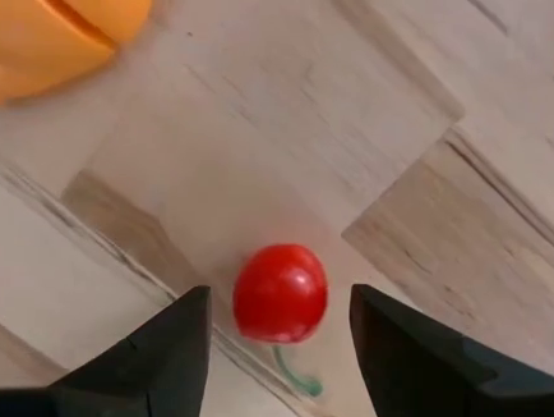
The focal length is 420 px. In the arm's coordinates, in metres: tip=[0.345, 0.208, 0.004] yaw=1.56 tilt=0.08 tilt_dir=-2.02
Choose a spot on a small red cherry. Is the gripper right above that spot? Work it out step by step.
Small red cherry: at (280, 293)
Going straight down, the gripper lands at: (287, 302)
Gap right in the picture ≈ -0.002 m
Gap up in the picture ≈ 0.006 m
Picture right, in the arm's axes = (cos(yaw), sin(yaw)) = (cos(1.56), sin(1.56)) = (0.011, 1.000)
Picture up, in the arm's axes = (-sin(yaw), cos(yaw)) = (-1.000, 0.011)
Move = gap right * picture right + gap up * picture up = -0.002 * (0.011, 1.000) + 0.006 * (-1.000, 0.011) = (-0.006, -0.002) m
Goal = tip + move = (0.345, 0.208) + (-0.006, -0.002) = (0.339, 0.206) m
Distance to move = sqrt((-0.006)^2 + (-0.002)^2) = 0.006 m
Lined up (within 0.02 m)? 0.006 < 0.02, so yes
